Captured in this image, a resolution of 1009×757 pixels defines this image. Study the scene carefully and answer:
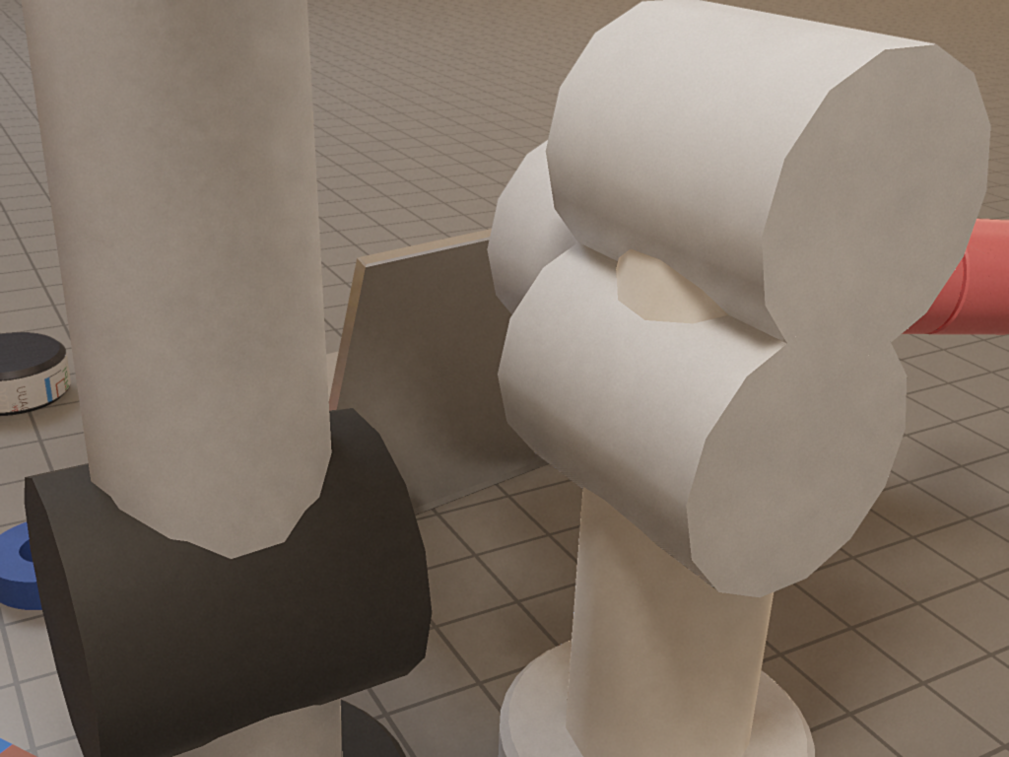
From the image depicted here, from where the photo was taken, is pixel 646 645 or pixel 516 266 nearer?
pixel 646 645

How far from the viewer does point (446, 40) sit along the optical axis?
2.505m

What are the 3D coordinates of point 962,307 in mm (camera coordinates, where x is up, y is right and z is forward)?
(34, 218, 546)

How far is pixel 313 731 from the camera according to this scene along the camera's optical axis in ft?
1.416

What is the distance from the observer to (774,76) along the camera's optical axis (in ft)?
1.191

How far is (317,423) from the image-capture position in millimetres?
394

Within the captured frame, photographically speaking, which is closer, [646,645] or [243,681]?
[243,681]

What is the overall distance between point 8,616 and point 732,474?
1.437ft

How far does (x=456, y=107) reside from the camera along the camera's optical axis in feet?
6.164

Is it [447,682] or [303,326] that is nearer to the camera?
[303,326]

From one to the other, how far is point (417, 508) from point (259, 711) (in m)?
0.342

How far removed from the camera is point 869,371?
411 millimetres

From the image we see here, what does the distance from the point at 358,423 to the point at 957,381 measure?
2.243ft

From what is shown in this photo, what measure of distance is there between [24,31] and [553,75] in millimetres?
1150

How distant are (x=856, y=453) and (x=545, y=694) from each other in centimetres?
19.9

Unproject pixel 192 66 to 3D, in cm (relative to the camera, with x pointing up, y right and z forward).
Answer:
(8.7, -8.7, 32.0)

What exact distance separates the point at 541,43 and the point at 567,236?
7.005 ft

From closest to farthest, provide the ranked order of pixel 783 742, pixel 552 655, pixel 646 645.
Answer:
pixel 646 645 → pixel 783 742 → pixel 552 655

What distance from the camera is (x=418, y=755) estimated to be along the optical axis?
547mm

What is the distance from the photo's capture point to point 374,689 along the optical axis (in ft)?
1.931

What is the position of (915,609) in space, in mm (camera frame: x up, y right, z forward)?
(-135, 240, 667)

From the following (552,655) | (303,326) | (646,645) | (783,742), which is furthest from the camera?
(552,655)

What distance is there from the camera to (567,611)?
25.75 inches
